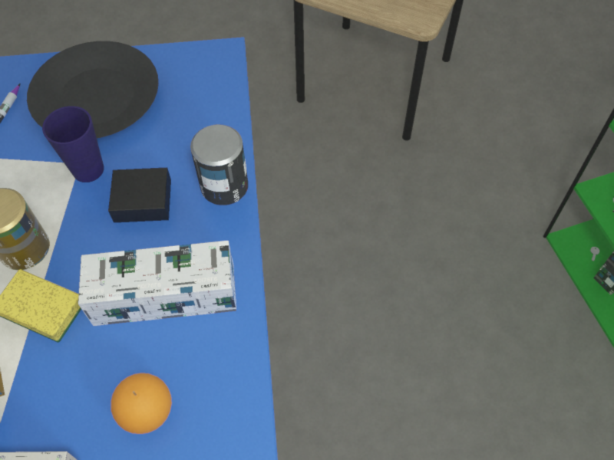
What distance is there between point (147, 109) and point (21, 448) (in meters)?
0.545

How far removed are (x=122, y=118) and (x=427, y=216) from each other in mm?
1192

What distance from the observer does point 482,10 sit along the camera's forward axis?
2.583 m

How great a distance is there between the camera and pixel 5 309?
3.131 ft

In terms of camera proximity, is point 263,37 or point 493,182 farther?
point 263,37

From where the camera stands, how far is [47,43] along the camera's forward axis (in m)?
2.517

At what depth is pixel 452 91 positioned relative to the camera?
7.818ft

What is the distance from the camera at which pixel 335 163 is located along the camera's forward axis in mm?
2233

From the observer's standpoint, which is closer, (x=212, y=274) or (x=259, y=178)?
(x=212, y=274)

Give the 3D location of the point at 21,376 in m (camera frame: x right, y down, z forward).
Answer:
(-0.379, 0.195, 0.935)

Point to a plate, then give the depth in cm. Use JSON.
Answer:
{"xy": [96, 84], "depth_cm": 119.4}

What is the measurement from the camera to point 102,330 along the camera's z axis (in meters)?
0.969

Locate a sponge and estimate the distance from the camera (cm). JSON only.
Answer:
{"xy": [39, 305], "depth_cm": 95.7}

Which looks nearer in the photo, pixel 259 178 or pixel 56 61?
pixel 56 61

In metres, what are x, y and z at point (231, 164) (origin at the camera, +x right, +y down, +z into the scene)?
(-0.106, -0.092, 0.988)

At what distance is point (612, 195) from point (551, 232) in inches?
11.18

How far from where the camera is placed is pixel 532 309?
6.462ft

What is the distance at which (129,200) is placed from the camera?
3.398 ft

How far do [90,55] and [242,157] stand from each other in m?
0.403
